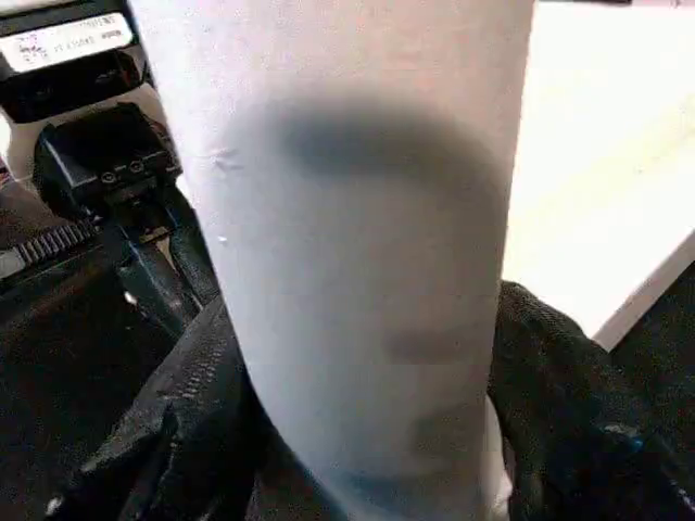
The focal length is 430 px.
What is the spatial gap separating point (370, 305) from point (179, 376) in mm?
34

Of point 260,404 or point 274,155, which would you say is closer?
point 274,155

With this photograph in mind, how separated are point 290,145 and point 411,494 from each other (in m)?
0.061

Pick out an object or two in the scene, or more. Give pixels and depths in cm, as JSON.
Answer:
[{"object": "tube", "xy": [349, 218], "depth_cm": 5.0}]

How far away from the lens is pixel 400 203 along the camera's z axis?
0.050 meters

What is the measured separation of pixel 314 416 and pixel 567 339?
45mm

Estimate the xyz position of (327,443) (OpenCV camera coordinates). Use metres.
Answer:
(-0.003, 0.028, 0.067)

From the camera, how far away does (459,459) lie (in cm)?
7.2

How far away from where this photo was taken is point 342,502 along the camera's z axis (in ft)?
0.241

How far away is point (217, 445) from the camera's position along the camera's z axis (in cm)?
6.2

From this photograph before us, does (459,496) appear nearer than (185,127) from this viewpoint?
No

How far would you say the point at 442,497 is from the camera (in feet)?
0.245

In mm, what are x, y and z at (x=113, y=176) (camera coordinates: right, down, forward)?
(-88, -33, 159)

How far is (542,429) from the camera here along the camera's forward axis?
0.065 m

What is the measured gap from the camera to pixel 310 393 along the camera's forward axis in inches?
2.46

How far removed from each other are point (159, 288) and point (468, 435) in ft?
0.422

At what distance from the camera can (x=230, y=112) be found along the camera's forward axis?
0.150ft
